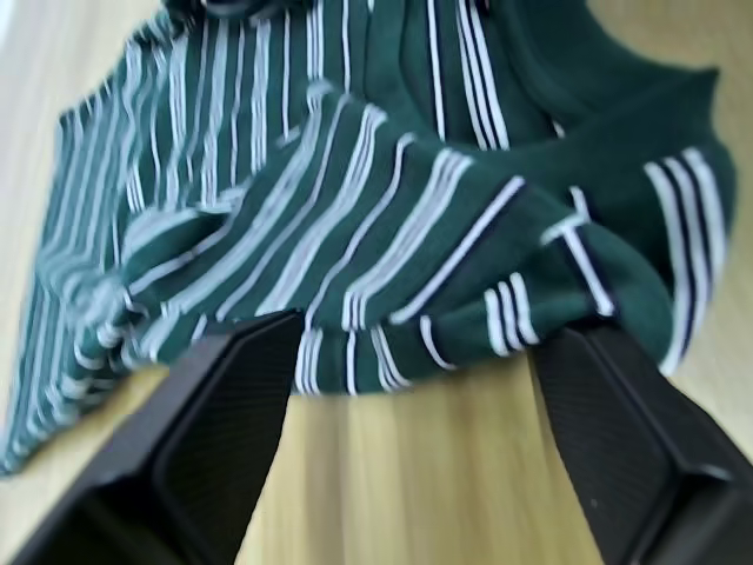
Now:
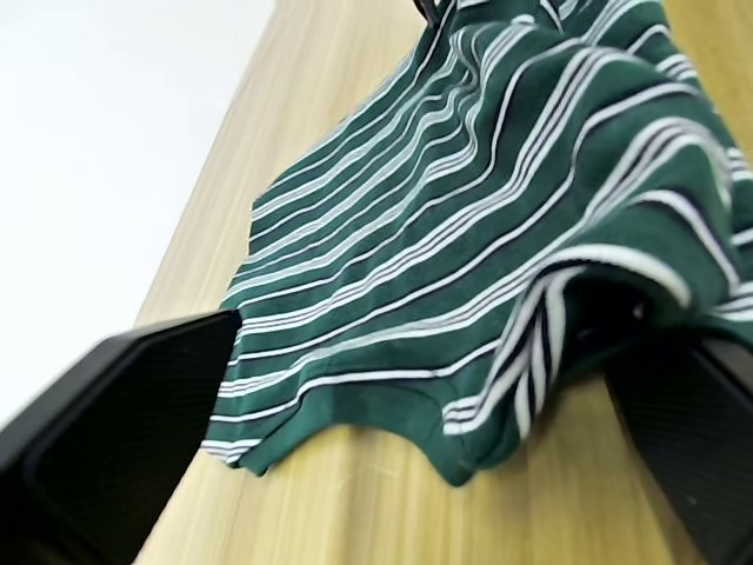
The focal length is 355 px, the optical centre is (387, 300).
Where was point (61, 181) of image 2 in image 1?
out of view
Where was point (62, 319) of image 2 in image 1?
out of view
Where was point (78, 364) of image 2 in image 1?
on the gripper
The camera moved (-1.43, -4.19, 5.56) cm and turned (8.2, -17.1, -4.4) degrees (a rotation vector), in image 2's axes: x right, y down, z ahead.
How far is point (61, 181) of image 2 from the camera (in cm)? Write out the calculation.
Match in image 1: out of view, so can't triangulate
Estimated depth ≈ 52.9 cm
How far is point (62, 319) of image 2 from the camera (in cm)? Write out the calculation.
Match in image 1: out of view, so can't triangulate
Estimated depth ≈ 50.3 cm
